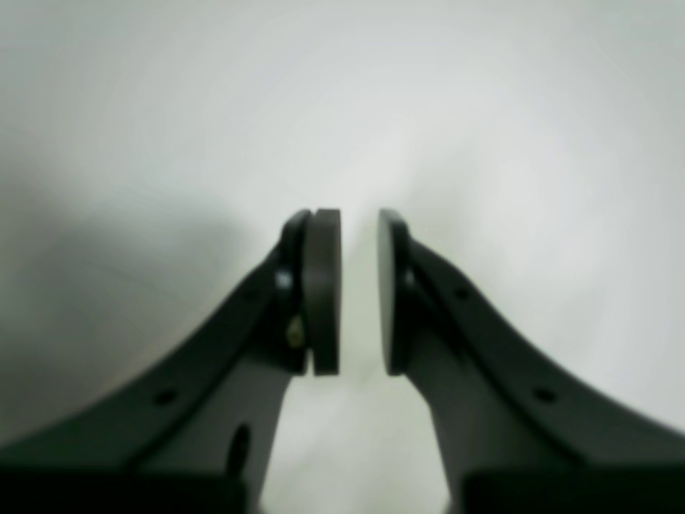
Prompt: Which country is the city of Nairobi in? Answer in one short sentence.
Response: Nairobi is in Kenya.

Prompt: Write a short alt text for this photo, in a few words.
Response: Blurry robot gripper over a pale surface

Prompt: Could you work out the distance between the spot at pixel <584, 220> and the spot at pixel <213, 212>? Use centimeters. Digits only.
Response: 25.7

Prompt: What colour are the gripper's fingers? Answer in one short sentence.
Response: The gripper's fingers are black or very dark grey.

Prompt: Measure the straight-line distance from the spot at pixel <316, 95> to the spot located at <541, 142>. Use centimeters. Digits only.
Response: 17.4

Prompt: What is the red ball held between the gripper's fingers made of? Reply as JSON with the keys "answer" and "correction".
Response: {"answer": null, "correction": "There is no red ball between the fingers; the gap between them is empty."}

